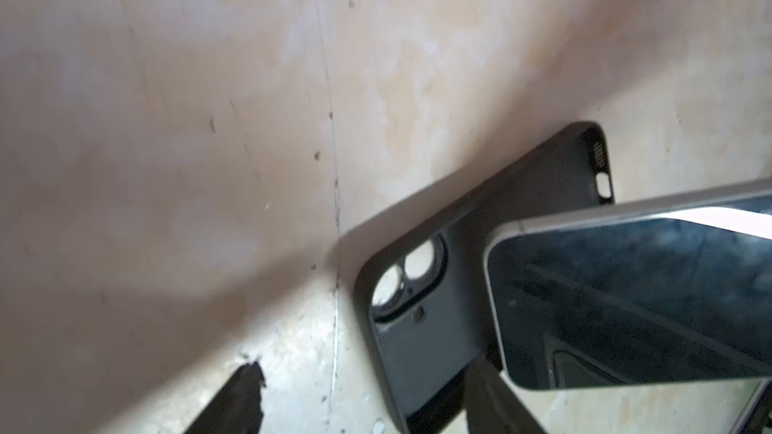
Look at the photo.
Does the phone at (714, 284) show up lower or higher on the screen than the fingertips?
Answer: higher
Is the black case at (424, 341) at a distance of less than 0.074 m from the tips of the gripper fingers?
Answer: yes
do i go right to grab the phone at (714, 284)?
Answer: yes
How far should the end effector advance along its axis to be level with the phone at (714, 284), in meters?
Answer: about 0.027 m
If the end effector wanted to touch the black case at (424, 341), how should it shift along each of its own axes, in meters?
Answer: 0.024 m to the right, 0.030 m down and 0.039 m forward
